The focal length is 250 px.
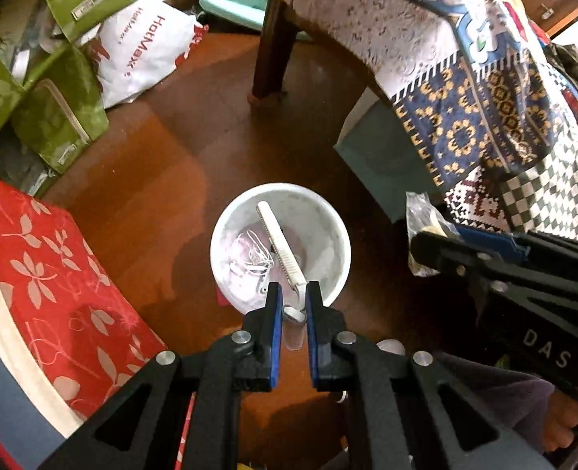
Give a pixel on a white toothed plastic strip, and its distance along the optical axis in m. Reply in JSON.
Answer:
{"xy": [281, 246], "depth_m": 0.157}

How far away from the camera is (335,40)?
241 millimetres

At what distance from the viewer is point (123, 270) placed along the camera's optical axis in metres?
0.434

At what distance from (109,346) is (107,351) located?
14mm

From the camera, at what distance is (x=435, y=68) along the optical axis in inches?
6.19

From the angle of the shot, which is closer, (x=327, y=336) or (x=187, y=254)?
(x=327, y=336)

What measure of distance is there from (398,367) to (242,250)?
1.400ft

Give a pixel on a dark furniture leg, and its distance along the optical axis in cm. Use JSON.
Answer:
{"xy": [269, 49], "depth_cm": 37.9}

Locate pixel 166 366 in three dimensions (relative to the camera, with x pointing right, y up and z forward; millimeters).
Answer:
(-38, -42, 63)

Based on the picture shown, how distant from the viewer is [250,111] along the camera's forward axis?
545mm

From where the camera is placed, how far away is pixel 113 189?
449 mm

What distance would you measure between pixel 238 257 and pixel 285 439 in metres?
0.462

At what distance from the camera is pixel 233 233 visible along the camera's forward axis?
41.0 cm

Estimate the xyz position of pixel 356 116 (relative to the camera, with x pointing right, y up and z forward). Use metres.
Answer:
(0.140, 0.247, 0.458)

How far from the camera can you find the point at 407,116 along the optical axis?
0.197 m

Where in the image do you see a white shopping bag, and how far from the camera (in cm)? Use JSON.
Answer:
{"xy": [146, 49], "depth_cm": 38.9}

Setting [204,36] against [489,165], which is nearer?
[489,165]

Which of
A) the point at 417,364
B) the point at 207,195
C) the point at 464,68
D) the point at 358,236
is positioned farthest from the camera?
the point at 358,236

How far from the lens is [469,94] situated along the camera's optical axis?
17.0 centimetres

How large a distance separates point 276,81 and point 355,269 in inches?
18.76
